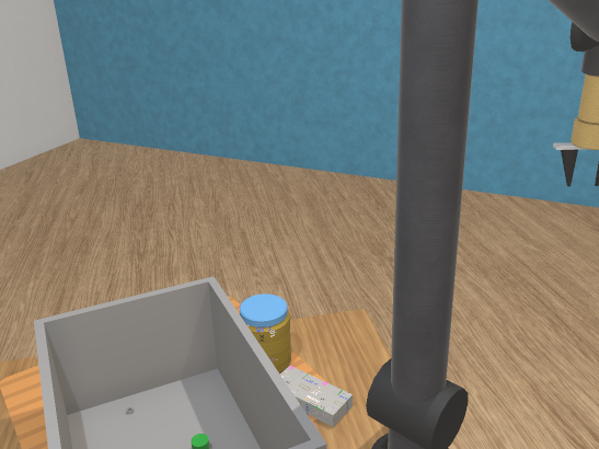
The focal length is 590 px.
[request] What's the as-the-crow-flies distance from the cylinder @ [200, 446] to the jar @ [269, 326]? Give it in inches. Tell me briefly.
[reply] Around 8.1 inches.
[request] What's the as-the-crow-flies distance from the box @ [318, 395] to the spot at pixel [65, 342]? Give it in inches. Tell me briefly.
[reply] Around 14.7 inches.
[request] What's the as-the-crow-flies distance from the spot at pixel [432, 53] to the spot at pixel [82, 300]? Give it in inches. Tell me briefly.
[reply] Around 95.8 inches.
